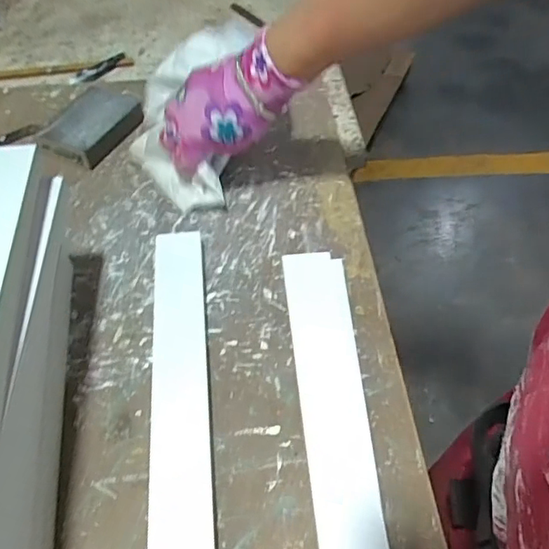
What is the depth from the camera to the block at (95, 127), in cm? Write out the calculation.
Edge pixels: (60, 155), (127, 92)
True size across the line of sight ≈ 10.0 cm
Apparent size = √((127 − 60)² + (155 − 92)²) = 92 px
Focal length ≈ 500 px
Distance = focal length × true size ÷ apparent size = 500 × 10.0 ÷ 92 = 54.3 cm
